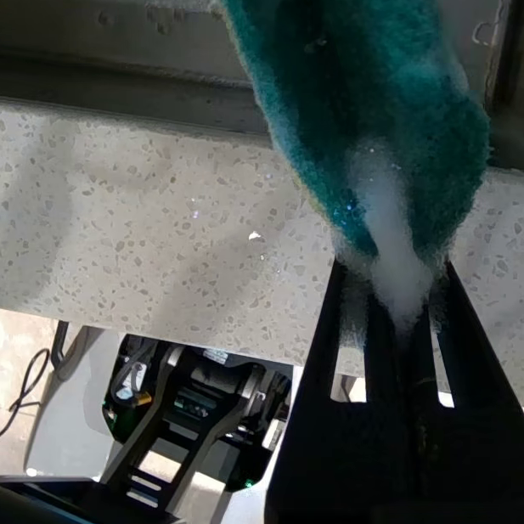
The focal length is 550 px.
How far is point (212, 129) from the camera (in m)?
0.241
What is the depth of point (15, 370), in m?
1.379
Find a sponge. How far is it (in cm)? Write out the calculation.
Pixel: (374, 114)
Edges: (281, 150), (464, 75)
Size in pixels = sqrt((464 - 281)^2 + (150 - 75)^2) = 198 px
Physical size ≈ 3.2 cm
Depth = focal length * physical size / size in pixels = 550 * 3.2 / 198 = 8.9 cm
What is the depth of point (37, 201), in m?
0.257
